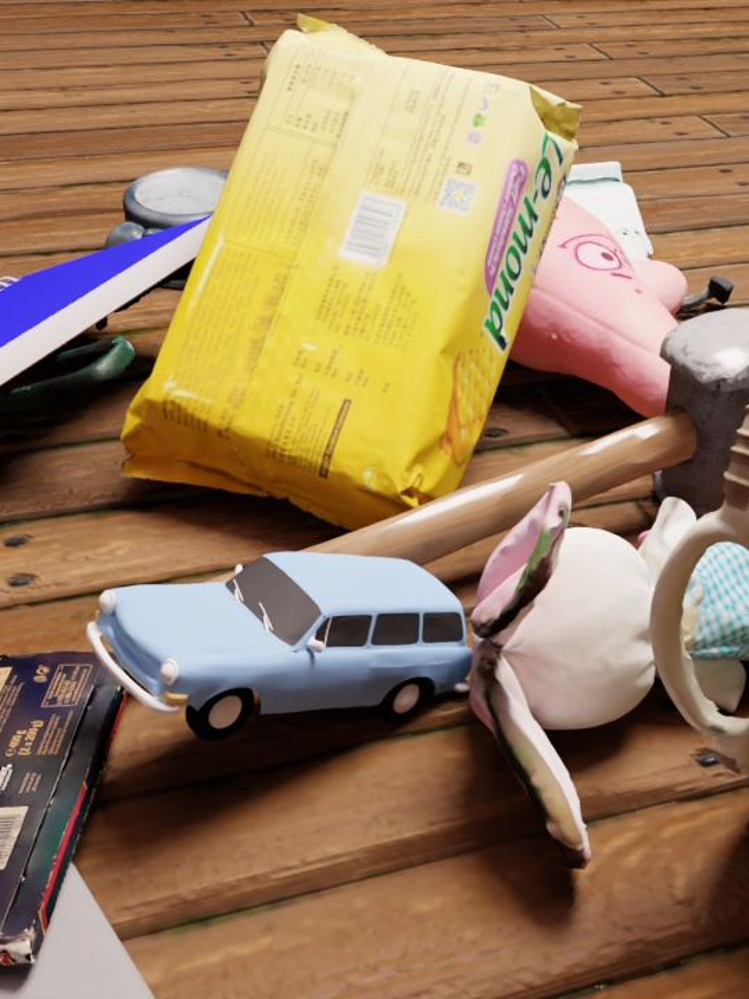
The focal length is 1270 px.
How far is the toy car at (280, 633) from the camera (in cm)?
47.0
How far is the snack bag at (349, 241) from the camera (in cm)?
60.2
